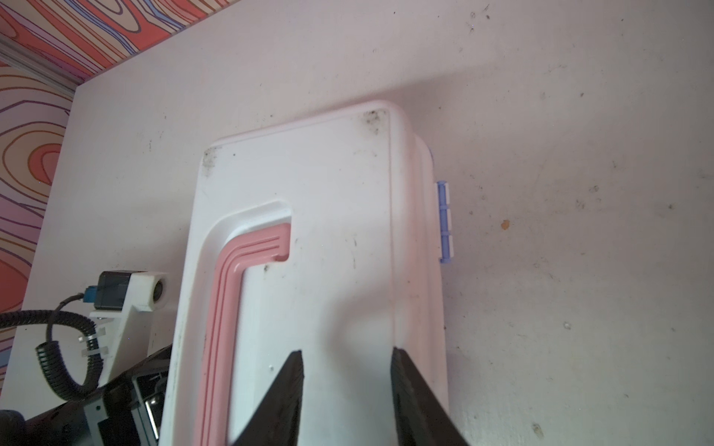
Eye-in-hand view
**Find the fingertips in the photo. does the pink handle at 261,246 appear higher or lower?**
higher

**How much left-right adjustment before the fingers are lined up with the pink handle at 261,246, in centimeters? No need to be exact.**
4 left

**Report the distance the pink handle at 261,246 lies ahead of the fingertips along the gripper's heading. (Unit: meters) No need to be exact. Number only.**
0.06

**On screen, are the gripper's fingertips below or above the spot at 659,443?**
above

